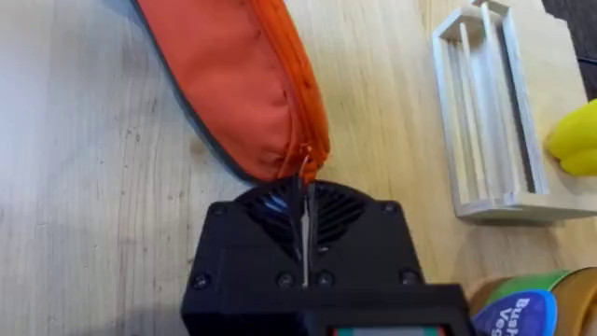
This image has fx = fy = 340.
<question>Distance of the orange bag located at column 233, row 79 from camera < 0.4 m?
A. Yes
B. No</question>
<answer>A.</answer>
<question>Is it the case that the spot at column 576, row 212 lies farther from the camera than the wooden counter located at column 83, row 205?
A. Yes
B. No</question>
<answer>A.</answer>
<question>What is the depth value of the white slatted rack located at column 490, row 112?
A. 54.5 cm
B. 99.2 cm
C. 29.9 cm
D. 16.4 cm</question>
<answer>C.</answer>
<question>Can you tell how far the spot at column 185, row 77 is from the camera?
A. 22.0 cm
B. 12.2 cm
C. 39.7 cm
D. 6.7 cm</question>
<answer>A.</answer>
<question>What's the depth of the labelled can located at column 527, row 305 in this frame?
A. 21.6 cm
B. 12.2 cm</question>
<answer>A.</answer>
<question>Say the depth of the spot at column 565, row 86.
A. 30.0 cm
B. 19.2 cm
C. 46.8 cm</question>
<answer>A.</answer>
